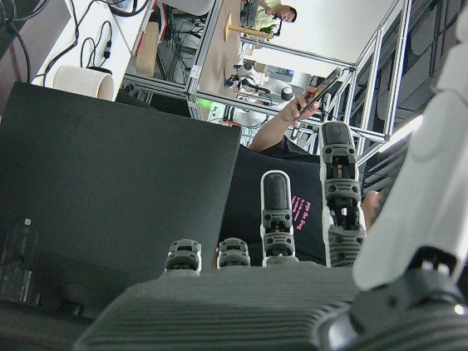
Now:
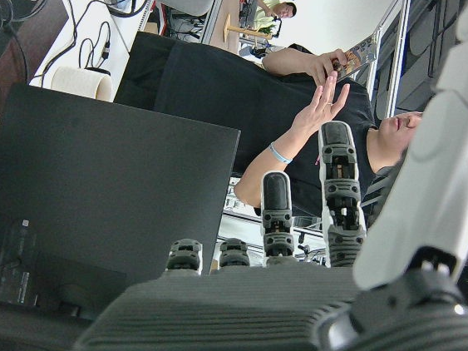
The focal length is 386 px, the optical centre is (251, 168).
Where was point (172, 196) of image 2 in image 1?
[174, 195]
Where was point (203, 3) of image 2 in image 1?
[204, 3]
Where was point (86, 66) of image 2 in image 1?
[88, 66]
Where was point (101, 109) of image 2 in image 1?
[103, 108]
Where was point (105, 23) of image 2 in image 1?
[107, 23]
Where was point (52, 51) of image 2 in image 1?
[54, 50]
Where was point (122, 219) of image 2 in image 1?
[124, 218]
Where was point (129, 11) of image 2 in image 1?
[130, 10]
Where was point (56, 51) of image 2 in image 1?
[57, 50]
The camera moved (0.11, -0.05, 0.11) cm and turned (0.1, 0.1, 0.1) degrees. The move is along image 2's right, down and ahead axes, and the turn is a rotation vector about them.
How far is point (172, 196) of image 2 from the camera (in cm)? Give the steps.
Match in image 1: (174, 195)
Lens distortion: small
With the camera's turn undone = (174, 195) rotated by (-0.1, -0.1, -0.1) degrees = (173, 196)
Parallax in x = 173 - 172 = 1 px, too small to triangulate
Depth ≈ 49.0 cm
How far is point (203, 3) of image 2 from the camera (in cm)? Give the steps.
Match in image 1: (204, 3)
Lens distortion: small
With the camera's turn undone = (204, 3) rotated by (-0.1, -0.1, -0.1) degrees = (203, 4)
Parallax in y = 4 - 3 = 1 px, too small to triangulate
Depth ≈ 155.9 cm
